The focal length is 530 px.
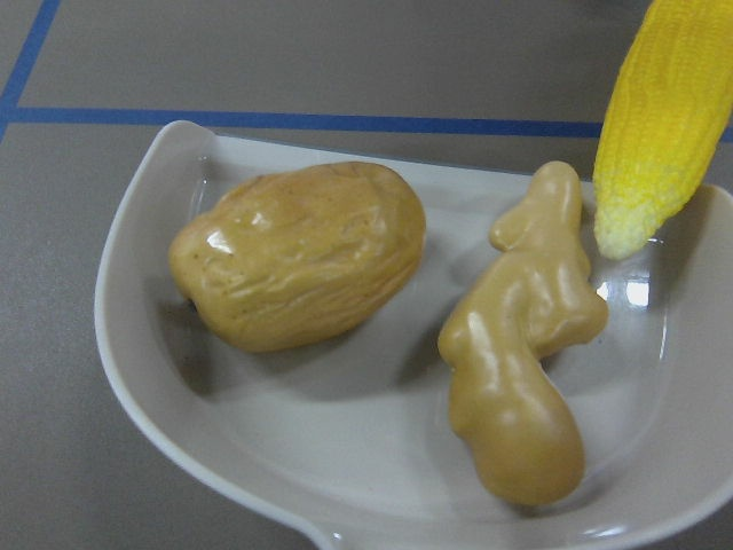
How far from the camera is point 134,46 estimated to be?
28.8 centimetres

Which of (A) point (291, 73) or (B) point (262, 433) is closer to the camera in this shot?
(B) point (262, 433)

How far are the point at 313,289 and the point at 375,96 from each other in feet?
0.462

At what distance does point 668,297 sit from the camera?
0.222 m

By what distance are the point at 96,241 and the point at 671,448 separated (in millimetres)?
239

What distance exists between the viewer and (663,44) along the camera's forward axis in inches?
8.32

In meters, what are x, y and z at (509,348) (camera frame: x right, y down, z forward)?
(0.048, 0.024, 0.180)

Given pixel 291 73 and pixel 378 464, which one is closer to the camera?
pixel 378 464

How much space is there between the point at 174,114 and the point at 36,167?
6.9 cm

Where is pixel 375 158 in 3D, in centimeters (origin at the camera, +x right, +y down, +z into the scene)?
(0.4, -5.6, 25.0)

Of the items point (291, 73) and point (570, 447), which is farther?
point (291, 73)

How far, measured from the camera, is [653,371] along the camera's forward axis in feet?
0.683

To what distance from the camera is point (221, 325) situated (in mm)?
173

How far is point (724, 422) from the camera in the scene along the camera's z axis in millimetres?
166

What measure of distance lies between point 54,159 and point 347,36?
163 millimetres

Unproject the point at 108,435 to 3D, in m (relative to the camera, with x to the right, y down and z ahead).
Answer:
(-0.095, 0.058, 0.196)

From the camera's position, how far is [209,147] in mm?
242

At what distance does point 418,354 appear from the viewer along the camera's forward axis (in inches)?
8.28

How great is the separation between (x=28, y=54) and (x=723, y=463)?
0.358m

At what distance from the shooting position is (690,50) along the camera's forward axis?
207 mm

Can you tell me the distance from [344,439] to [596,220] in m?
0.130
